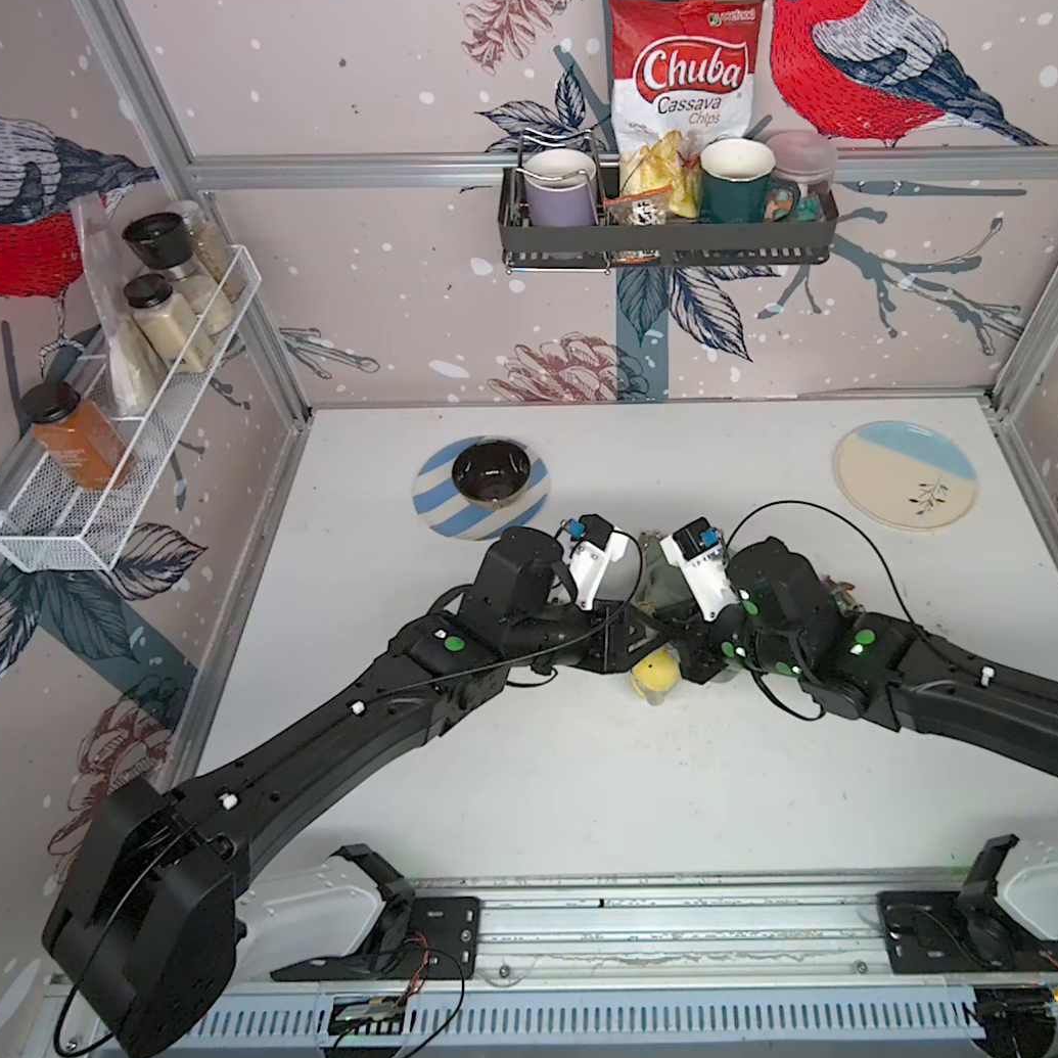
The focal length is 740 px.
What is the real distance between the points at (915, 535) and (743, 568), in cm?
53.8
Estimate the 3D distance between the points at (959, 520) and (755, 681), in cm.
52.2
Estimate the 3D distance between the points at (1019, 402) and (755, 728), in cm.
75.2
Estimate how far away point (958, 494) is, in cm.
110.5
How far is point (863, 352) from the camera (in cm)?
124.9
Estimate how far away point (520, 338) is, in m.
1.20
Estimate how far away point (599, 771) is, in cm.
85.5
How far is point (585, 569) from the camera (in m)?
0.72
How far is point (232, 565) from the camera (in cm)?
109.5
